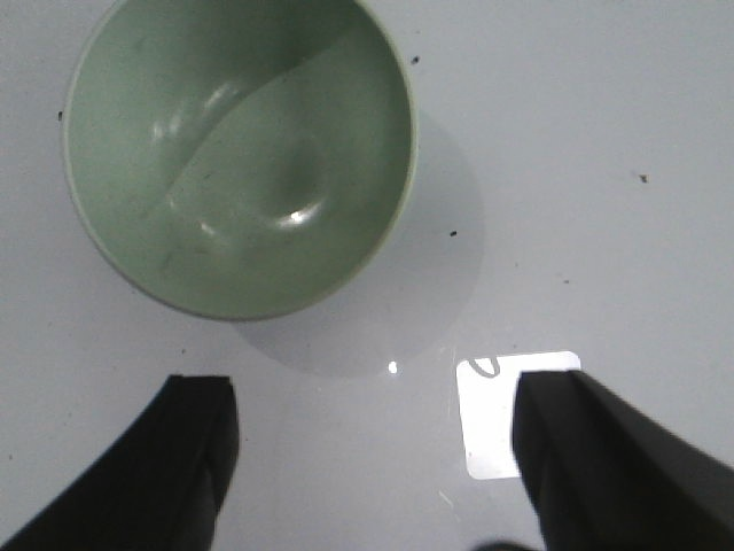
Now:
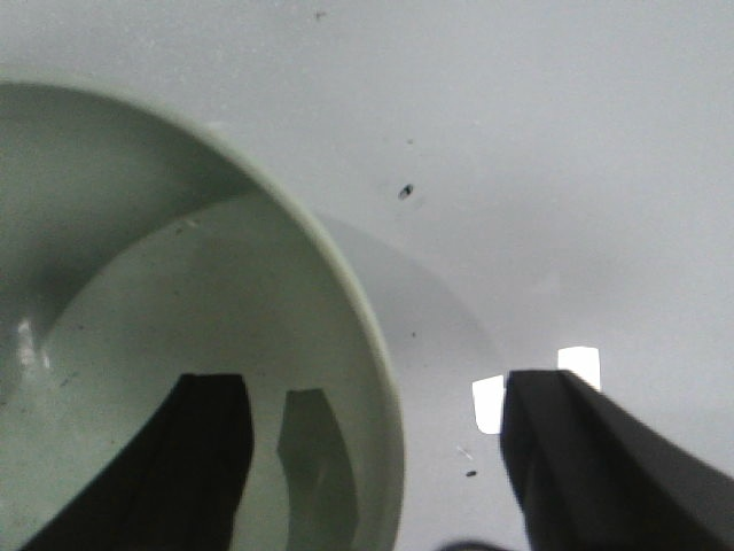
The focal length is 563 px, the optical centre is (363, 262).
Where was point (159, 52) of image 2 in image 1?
out of view
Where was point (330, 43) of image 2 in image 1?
out of view
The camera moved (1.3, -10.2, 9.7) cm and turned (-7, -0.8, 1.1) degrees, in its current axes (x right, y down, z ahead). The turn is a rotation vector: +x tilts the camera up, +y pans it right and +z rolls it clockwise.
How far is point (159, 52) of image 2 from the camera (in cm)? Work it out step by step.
In image 1: out of view, so can't triangulate
Depth by eye ≈ 15.5 cm
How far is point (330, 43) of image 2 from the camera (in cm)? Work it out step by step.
In image 1: out of view, so can't triangulate
Depth by eye ≈ 15.1 cm
